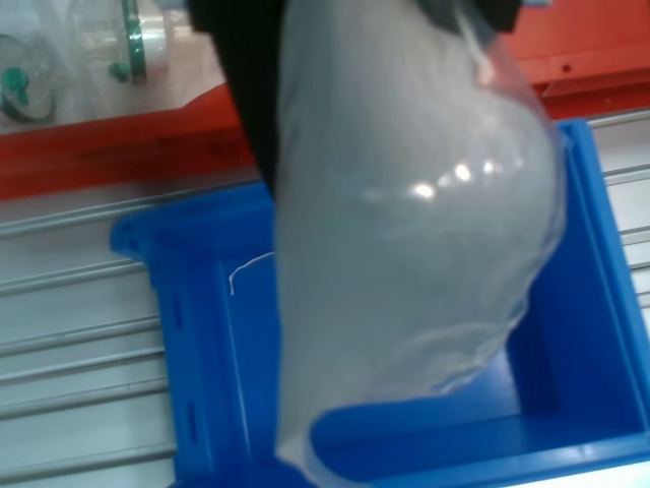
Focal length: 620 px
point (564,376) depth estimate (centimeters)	36
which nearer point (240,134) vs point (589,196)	point (589,196)
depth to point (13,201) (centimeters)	42
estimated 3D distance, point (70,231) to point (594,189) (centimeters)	32
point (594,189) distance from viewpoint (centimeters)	28
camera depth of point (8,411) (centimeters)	40
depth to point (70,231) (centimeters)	42
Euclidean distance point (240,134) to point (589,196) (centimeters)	19
